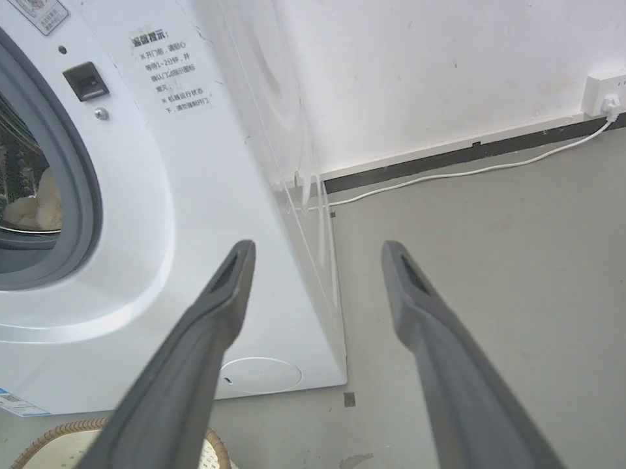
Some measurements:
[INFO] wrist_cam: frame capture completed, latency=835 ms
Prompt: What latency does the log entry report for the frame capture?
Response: The log entry reports a latency of 835 ms.

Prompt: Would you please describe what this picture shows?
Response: Two grey gripper fingers extend over a grey floor beside a white front-loading washing machine, with a woven-rimmed basket at the lower left and a white cable running to a socket on the wall.

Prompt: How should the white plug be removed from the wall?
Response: Grip the plug body; do not pull the cable.

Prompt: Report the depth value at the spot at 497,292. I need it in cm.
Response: 54.8 cm

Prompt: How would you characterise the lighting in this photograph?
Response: Bright and fairly even.

